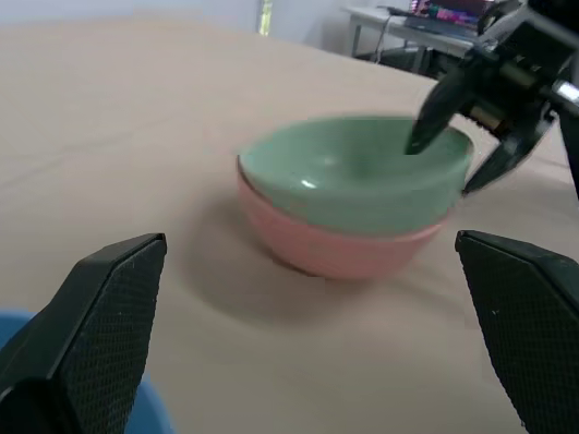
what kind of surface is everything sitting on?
it's all on a plain beige tabletop.
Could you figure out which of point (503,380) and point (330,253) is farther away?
Point (330,253)
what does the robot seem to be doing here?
stacking bowls
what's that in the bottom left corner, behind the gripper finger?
something blue with a curved edge
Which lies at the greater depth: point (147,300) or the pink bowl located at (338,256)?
The pink bowl located at (338,256)
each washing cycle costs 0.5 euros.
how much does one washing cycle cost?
one washing cycle costs 0.5 euros.
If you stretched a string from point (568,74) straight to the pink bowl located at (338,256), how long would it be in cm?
17.3 centimetres
